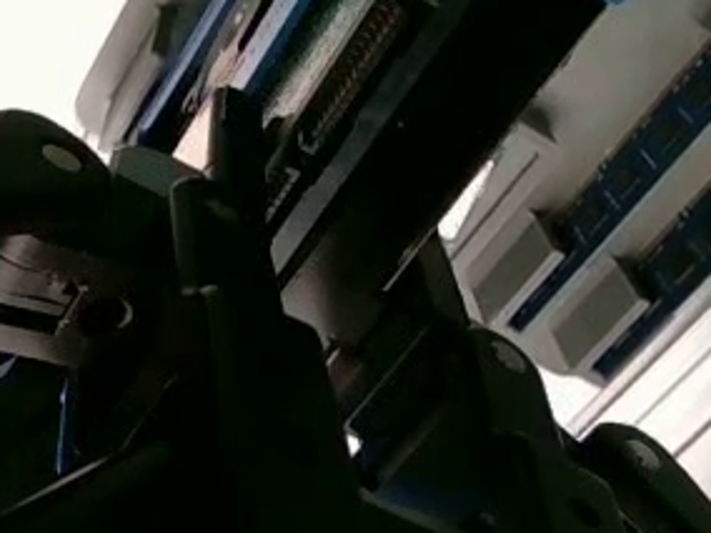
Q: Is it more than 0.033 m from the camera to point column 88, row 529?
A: yes
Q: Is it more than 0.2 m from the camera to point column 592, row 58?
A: yes
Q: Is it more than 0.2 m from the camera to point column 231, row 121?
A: no
